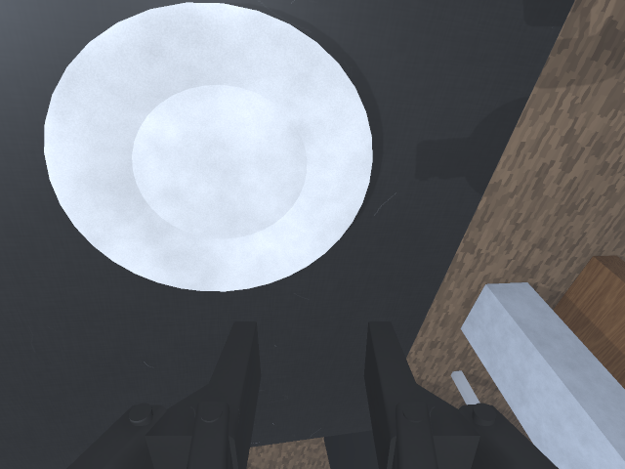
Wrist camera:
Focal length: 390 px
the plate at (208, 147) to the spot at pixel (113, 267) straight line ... 12 centimeters
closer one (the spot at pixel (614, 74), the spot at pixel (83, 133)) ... the spot at pixel (83, 133)
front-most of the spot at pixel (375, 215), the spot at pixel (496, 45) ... the spot at pixel (496, 45)
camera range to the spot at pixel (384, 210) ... 30 centimeters
